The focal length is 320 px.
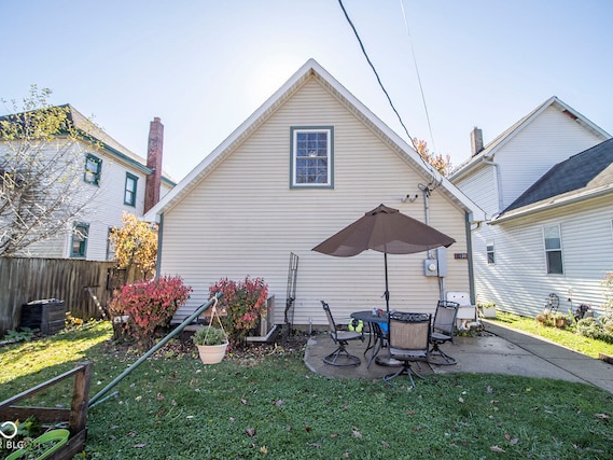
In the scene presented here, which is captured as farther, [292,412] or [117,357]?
[117,357]

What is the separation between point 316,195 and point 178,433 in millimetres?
6044

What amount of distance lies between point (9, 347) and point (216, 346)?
5.58 metres

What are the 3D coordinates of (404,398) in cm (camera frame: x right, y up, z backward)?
(127, -217, -411)

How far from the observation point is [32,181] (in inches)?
342

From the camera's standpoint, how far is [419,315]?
5.69 metres

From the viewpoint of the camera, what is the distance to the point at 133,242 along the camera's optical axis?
35.1ft

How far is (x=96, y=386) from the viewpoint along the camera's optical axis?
4.58m

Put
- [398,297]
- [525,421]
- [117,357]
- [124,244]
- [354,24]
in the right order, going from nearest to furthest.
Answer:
[525,421], [354,24], [117,357], [398,297], [124,244]

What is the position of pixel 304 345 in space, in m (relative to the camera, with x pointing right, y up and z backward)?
(-0.04, -2.49, -6.85)

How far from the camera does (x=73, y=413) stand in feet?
9.83

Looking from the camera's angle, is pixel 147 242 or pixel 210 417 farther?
pixel 147 242

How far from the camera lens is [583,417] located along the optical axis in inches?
143

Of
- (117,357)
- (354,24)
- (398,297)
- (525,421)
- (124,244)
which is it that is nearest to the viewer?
(525,421)

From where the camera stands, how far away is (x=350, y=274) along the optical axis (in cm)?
801

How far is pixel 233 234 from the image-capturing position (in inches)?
326

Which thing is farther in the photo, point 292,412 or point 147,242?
point 147,242

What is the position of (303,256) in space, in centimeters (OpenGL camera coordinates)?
(-8, -69, -809)

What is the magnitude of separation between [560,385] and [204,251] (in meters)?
7.49

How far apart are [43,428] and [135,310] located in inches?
134

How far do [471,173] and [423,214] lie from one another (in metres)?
7.88

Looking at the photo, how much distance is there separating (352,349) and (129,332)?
190 inches

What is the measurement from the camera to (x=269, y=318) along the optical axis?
7.18 m
